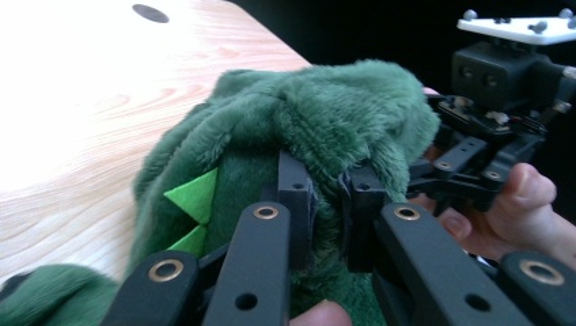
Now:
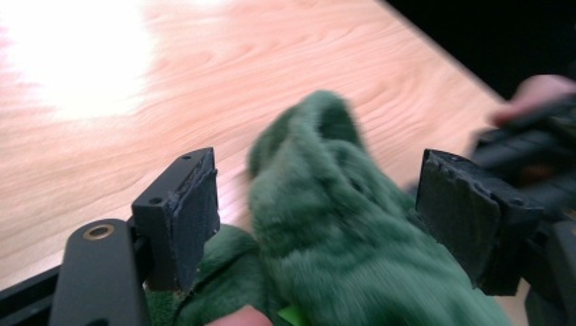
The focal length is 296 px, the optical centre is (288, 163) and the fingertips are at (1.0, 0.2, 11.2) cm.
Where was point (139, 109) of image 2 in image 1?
[50, 150]
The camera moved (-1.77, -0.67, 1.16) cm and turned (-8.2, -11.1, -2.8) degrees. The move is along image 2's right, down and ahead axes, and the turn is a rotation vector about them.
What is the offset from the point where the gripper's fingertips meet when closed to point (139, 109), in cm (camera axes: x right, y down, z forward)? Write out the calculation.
Same point in image 1: (50, 150)
Lens distortion: small
Without the rotation = (50, 150) rotated by (8.2, 11.1, 2.8) degrees = (131, 102)
Disparity in x = 131 - 139 = -8 px, too small to triangulate
Estimated depth ≈ 20.7 cm
Right of the camera = (x - centre x) * depth / focal length = (139 - 288) * 20.7 / 296 = -10.4 cm
Down from the camera = (y - centre y) * depth / focal length = (109 - 163) * 20.7 / 296 = -3.8 cm
Offset = (right, down, depth) - fingertips = (-10.4, -3.8, 20.7) - (1.0, 0.2, 11.2) = (-11.4, -4.0, 9.5) cm
If I closed now, would that point be between the fingertips? no
